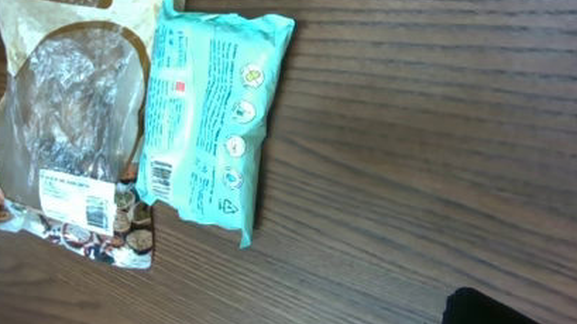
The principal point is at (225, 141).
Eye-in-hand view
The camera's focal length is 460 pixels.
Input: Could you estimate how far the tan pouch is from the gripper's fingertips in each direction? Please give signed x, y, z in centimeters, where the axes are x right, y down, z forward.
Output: (-9.1, -7.5, 18.4)
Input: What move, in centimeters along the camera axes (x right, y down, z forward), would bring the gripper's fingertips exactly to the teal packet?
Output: (-0.9, -4.5, 15.0)
